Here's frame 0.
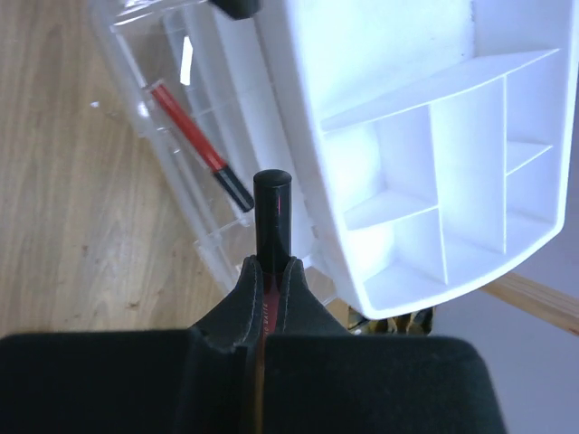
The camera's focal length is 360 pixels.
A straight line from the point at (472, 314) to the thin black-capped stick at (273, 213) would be 60.2 cm long.
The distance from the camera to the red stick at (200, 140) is 22.7 cm.
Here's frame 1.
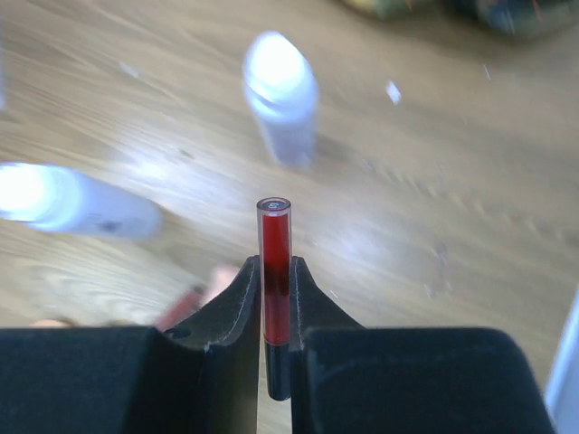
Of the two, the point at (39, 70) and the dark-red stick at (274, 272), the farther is the point at (39, 70).
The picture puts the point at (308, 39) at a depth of 35.3 cm.
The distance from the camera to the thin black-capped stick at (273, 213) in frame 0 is 11.9 cm.
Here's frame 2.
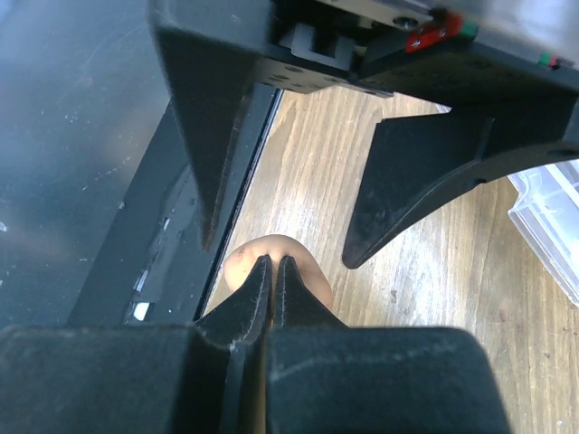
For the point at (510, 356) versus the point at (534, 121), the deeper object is the point at (510, 356).
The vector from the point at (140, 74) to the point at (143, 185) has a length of 16.5 cm.
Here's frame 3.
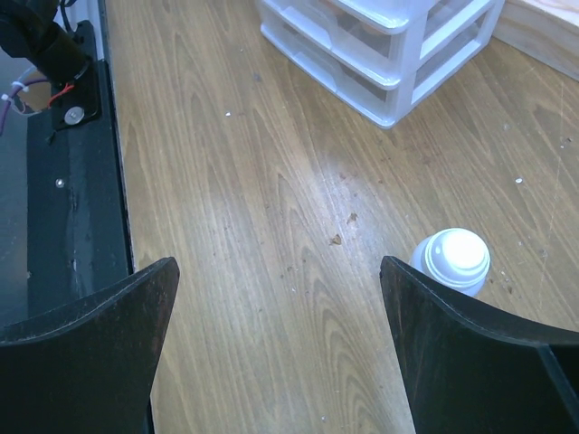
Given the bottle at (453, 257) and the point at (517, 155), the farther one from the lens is the point at (517, 155).
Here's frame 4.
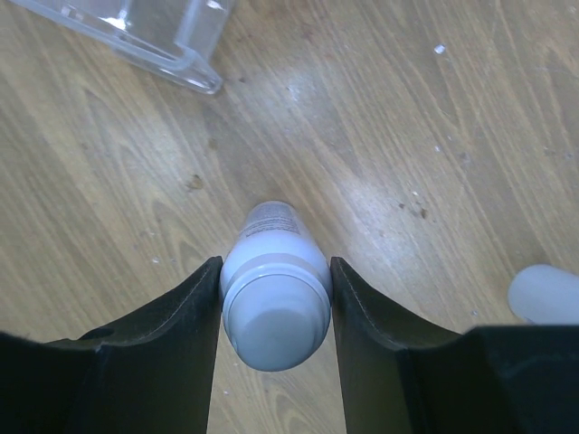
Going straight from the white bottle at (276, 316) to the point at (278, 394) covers 20.0 cm.
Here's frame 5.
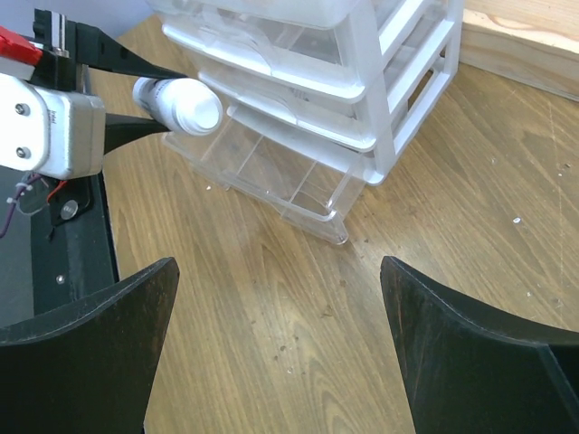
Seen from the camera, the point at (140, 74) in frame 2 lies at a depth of 45.1 cm.
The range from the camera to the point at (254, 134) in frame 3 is 42.3 cm.
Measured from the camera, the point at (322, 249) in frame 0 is 23.8 cm away.
